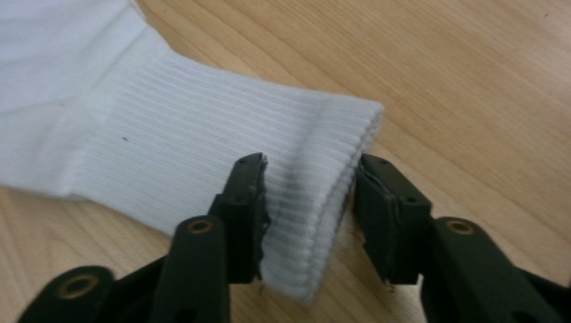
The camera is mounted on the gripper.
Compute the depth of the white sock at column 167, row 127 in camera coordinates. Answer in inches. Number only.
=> 4.4
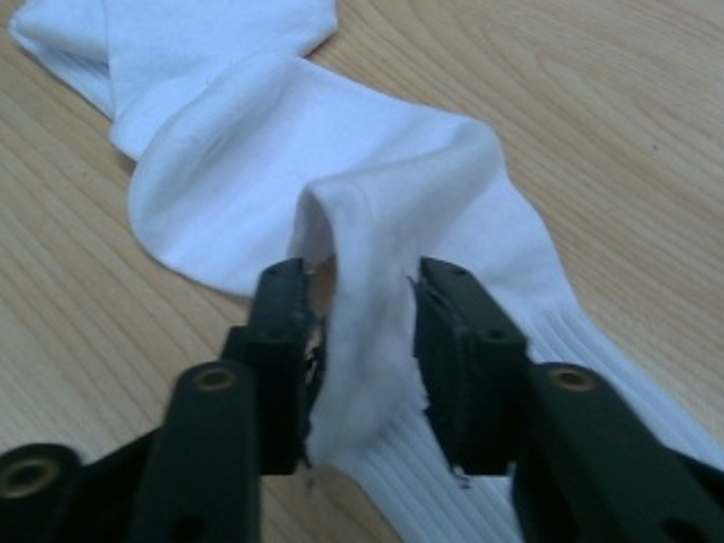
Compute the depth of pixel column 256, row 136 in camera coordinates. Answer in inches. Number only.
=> 6.2
